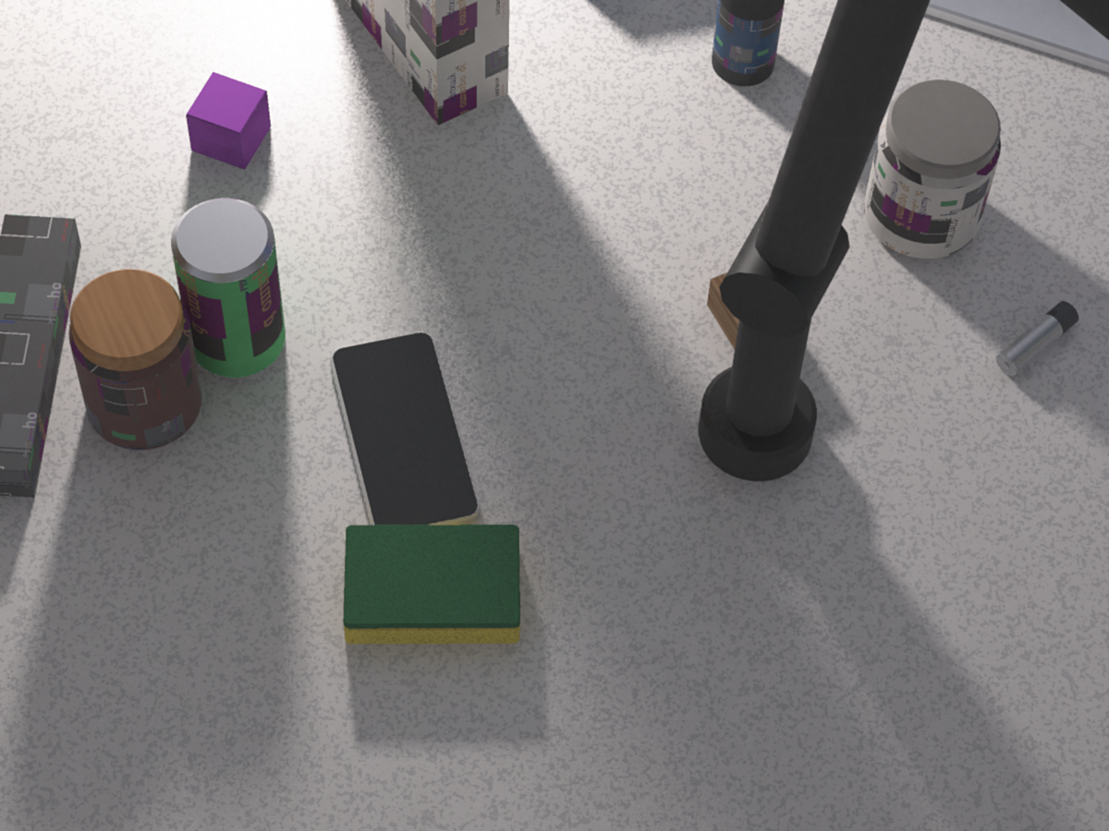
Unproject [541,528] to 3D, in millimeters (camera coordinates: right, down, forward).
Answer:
(-9, 74, 1683)

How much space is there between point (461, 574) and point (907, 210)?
0.40m

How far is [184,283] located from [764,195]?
0.43 meters

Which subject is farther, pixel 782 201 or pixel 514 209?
pixel 514 209

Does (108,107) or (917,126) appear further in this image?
(108,107)

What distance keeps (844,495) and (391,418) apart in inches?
11.96

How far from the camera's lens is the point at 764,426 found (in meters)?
1.67

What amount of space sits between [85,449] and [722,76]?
538 mm

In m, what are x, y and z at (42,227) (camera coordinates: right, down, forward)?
(-0.349, -0.128, 1.756)

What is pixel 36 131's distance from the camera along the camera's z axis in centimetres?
184.2

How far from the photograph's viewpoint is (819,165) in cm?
142.7

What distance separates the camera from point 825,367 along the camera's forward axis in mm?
1754

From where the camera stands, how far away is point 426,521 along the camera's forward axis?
1.67 metres

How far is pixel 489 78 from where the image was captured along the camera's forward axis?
1.84m

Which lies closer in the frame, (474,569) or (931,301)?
(474,569)

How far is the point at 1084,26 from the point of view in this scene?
1902 millimetres

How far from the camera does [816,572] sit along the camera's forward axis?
1.67 meters
